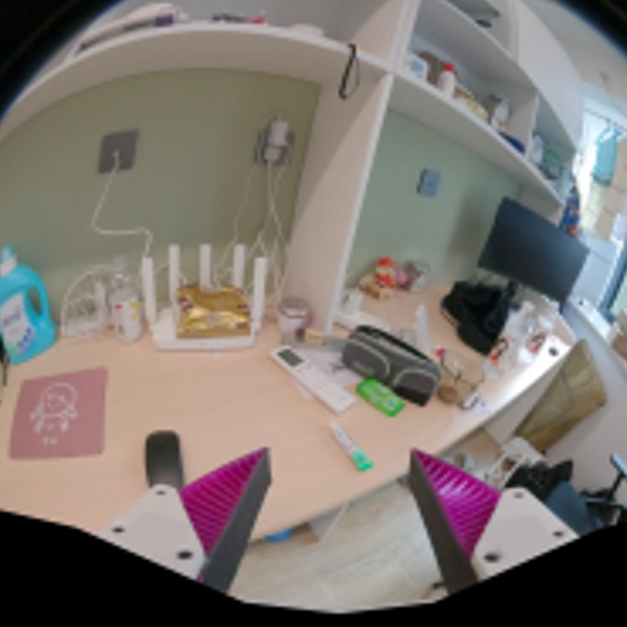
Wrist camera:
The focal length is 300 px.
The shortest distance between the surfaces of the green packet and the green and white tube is 99 millimeters.
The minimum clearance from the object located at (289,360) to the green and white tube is 36 millimeters.
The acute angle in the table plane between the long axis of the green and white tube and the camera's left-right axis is 57°.
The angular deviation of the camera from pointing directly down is 61°.
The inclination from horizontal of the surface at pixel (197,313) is 51°.
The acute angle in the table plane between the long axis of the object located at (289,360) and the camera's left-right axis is 45°.
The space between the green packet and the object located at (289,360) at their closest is 30 millimeters.
